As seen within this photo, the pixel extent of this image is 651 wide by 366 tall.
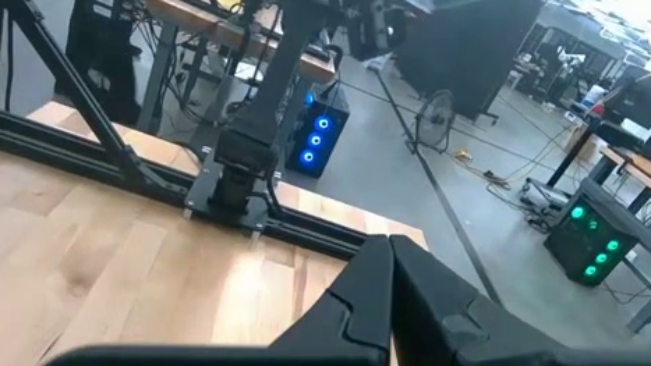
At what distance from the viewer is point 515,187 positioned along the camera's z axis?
4.598 m

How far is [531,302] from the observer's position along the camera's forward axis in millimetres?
2747

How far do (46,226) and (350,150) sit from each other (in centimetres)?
316.6

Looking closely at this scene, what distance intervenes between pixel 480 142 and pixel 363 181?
2615mm

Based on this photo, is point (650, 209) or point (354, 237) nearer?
point (354, 237)

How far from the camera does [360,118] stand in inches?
176.64

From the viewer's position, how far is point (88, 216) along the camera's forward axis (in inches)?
23.59

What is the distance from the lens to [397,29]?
1.369 feet

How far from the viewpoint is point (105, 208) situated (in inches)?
24.58

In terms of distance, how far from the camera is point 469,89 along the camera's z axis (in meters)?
5.153

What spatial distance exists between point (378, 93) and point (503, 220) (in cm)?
231.0

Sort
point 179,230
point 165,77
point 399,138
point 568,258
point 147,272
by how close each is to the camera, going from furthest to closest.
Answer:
point 399,138 > point 568,258 > point 165,77 > point 179,230 > point 147,272

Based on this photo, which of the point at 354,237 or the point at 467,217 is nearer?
the point at 354,237

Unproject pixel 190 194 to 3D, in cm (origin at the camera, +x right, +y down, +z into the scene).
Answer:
(-20.5, 1.7, 69.0)

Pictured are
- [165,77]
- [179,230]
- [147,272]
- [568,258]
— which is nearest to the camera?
[147,272]

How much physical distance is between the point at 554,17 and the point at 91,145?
5669 mm

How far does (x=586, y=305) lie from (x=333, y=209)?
2.917 m

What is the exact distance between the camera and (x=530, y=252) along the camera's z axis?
133.64 inches

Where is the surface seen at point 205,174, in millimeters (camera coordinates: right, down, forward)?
(-195, -13, 742)

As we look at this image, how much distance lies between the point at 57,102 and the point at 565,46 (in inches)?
219.14

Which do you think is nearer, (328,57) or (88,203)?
(88,203)

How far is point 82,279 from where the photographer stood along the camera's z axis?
51.2 centimetres

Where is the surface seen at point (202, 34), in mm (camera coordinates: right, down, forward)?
(-486, -593, 1812)
